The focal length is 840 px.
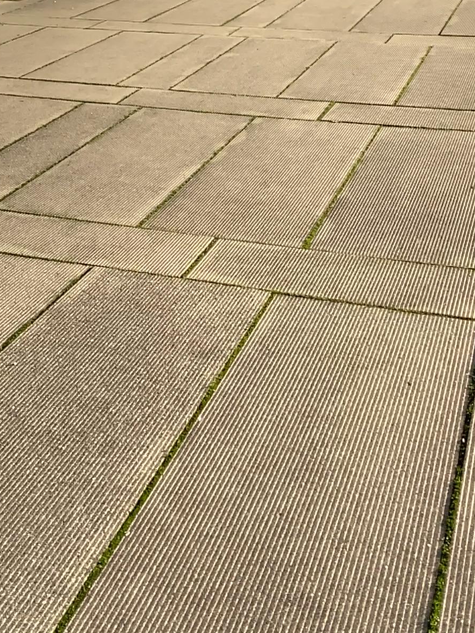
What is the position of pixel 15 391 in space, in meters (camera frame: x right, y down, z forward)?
(-0.67, 0.23, 2.56)

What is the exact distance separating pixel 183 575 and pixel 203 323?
112 centimetres

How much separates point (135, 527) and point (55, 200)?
220cm

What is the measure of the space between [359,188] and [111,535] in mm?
3617

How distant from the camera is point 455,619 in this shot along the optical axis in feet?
5.88

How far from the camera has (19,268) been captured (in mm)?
3302

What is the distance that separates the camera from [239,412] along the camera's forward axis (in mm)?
2453

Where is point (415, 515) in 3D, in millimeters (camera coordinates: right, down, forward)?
(435, 487, 2077)

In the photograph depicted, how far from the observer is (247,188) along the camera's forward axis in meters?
3.98

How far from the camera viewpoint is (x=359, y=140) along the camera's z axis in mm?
4532

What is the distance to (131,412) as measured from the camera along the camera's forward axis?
8.06 feet

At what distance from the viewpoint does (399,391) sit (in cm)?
253

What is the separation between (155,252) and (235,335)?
727mm

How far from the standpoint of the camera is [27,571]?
1.92m

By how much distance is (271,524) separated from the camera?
2.06 m

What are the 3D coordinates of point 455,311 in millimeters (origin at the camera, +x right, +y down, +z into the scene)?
(757, -16, 2941)
